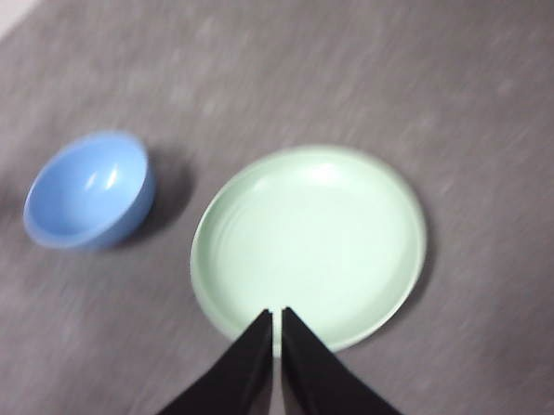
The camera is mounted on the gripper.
> The blue bowl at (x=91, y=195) on the left side of the tool? Reply YES or NO.
YES
> Is the green plate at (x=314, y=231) still farther away than 0.6 m along the line the tool tip is pointing? Reply YES or NO.
NO
> Camera distance of the blue bowl in metres?
0.467 m
> Is the green plate left or right of the gripper, and by how much in metres?
right: 0.036 m
